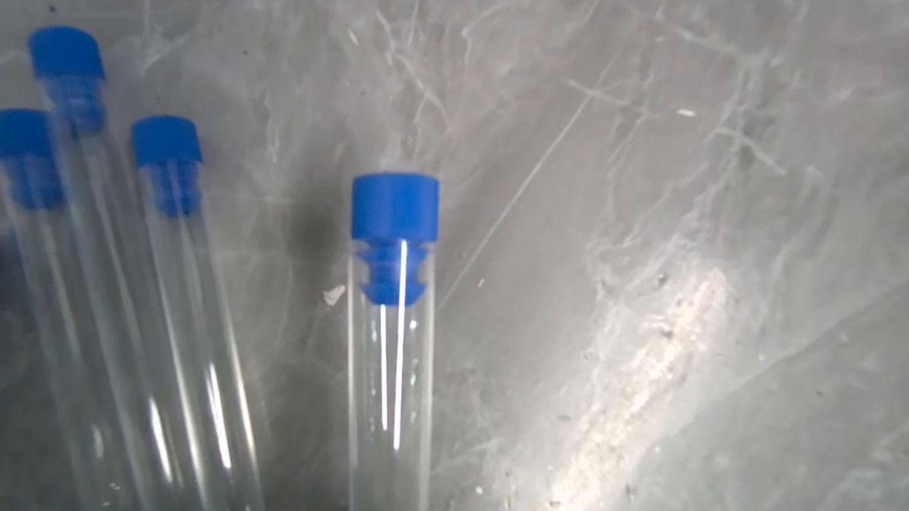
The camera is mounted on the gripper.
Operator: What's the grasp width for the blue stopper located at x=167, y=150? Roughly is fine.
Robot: 13 mm
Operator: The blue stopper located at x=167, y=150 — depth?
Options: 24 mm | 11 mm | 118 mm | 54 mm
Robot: 118 mm
